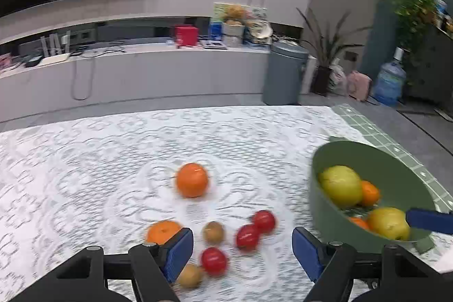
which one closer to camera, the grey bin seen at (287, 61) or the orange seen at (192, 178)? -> The orange
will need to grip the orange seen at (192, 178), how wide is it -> 4 cm
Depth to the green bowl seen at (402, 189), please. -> 35 cm
